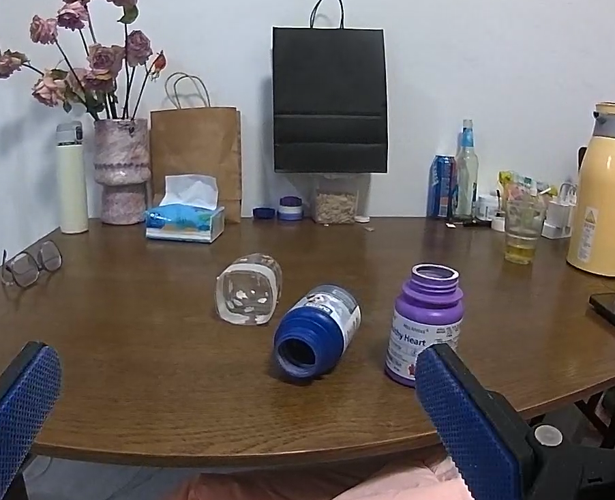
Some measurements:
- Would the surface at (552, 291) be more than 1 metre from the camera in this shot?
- No
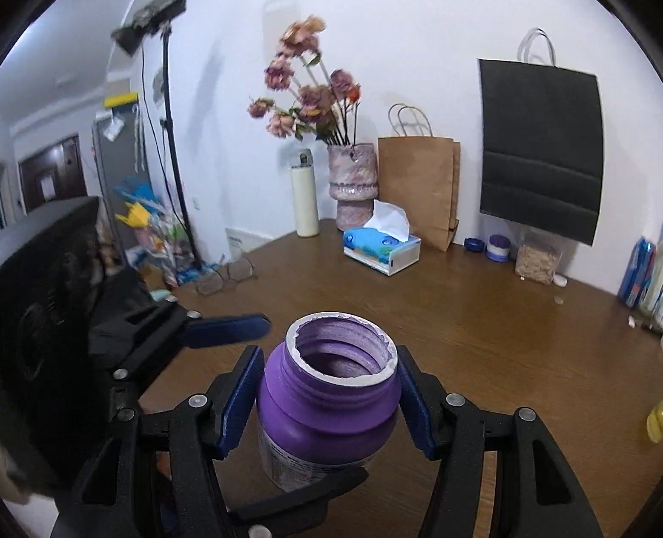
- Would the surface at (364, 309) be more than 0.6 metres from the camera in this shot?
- No
